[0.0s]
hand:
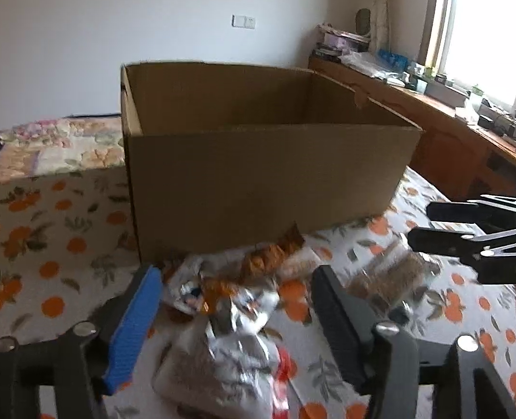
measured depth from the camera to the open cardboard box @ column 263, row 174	225 millimetres.
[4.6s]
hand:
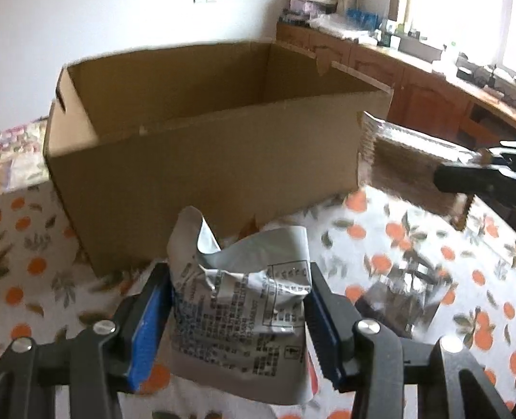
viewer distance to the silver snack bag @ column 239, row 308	91 millimetres.
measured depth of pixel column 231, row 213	241 millimetres.
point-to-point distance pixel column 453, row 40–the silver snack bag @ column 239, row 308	1816 millimetres.
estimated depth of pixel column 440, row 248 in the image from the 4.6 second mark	275 millimetres.
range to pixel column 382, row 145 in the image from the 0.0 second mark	269 millimetres.
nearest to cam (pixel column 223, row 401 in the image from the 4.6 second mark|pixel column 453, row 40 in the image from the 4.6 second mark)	Pixel column 223, row 401 in the image from the 4.6 second mark.
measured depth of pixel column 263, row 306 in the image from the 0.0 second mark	225 millimetres.
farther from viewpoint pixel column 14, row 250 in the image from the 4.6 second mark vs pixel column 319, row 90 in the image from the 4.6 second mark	Pixel column 319, row 90 in the image from the 4.6 second mark.
